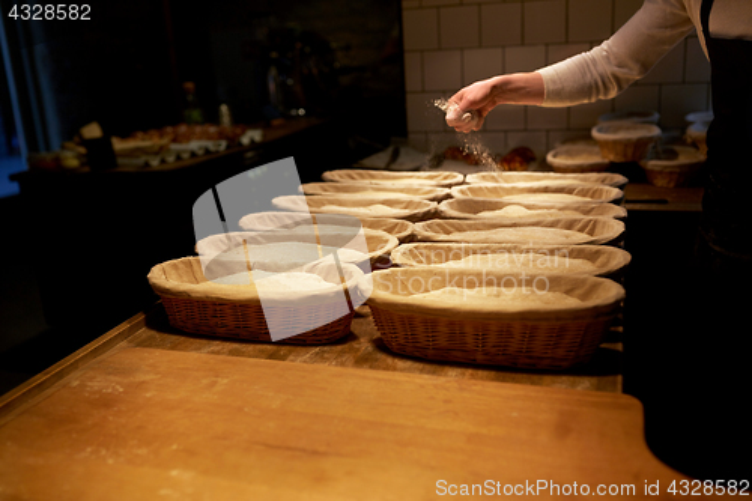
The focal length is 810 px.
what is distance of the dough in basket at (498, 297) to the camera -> Somewhere near 110.1 cm.
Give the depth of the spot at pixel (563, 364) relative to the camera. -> It's roughly 102.8 cm from the lens.
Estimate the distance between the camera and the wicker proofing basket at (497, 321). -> I'd estimate 101.1 cm.
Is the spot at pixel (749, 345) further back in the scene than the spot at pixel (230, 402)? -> yes
